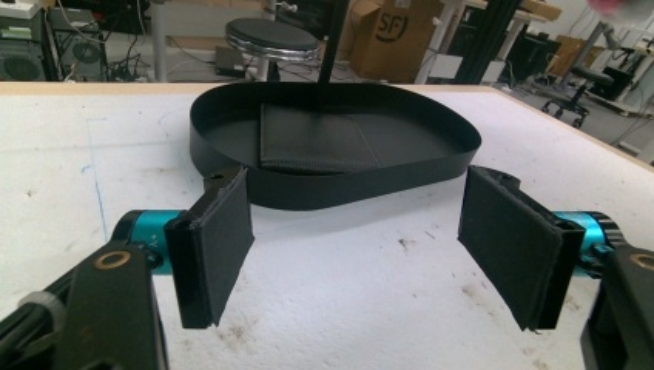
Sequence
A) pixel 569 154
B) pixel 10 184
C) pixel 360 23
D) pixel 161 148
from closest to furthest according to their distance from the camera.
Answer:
1. pixel 10 184
2. pixel 161 148
3. pixel 569 154
4. pixel 360 23

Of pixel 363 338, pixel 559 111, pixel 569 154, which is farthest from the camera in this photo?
pixel 559 111

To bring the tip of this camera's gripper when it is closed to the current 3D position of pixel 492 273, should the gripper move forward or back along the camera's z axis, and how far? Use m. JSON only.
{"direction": "back", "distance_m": 0.022}

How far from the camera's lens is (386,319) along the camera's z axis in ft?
0.596

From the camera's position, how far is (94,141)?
9.78 inches

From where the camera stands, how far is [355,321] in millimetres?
177

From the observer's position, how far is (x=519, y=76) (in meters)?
3.493

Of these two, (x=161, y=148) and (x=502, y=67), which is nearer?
(x=161, y=148)

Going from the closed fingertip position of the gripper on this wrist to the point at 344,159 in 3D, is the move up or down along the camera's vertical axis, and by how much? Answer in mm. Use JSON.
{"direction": "up", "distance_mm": 29}

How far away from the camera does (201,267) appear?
7.3 cm

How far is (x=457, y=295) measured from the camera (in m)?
0.207

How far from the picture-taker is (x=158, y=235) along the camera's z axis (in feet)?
0.252

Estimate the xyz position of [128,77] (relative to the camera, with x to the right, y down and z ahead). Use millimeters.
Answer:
(-988, -535, 1654)

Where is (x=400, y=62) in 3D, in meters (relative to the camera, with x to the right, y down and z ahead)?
(0.561, -0.945, 2.571)

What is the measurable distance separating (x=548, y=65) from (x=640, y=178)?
3760 mm

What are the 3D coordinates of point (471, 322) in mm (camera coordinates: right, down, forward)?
(83, 80, 193)

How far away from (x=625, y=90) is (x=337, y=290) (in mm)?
4433

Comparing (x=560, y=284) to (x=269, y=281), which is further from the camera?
(x=269, y=281)

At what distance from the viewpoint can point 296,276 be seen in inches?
7.54

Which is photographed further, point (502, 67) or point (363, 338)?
point (502, 67)

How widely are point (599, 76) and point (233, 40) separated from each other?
3.271 metres

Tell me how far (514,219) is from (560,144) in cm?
51.7

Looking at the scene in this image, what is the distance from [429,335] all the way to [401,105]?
11.84 inches

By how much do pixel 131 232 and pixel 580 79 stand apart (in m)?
4.219

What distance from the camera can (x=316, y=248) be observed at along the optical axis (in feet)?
0.697

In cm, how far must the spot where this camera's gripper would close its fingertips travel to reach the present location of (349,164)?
16.2

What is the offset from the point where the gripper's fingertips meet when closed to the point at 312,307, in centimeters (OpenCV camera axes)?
(-1.8, 5.8, 6.4)
